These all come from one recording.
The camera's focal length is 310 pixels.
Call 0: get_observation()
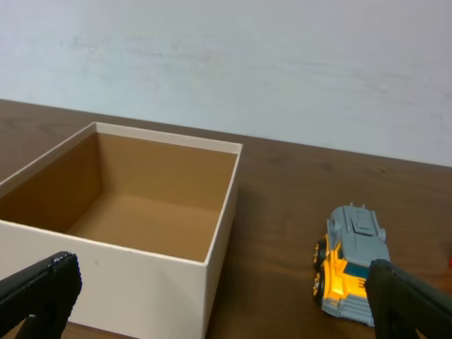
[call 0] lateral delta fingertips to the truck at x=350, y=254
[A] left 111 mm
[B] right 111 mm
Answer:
B
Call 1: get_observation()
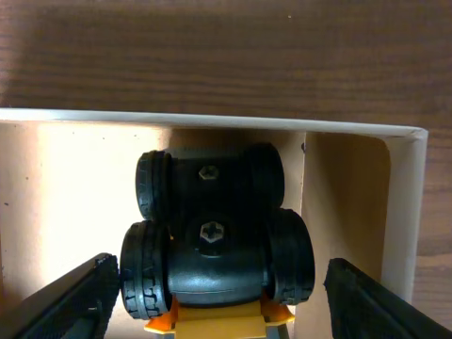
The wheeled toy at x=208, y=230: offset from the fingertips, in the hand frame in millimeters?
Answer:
Left 4 mm, up 12 mm, forward 9 mm.
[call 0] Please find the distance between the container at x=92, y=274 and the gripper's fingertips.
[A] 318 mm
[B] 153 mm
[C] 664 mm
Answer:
B
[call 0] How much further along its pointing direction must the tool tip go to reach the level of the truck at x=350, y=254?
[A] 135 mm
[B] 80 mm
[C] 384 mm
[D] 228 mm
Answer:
A
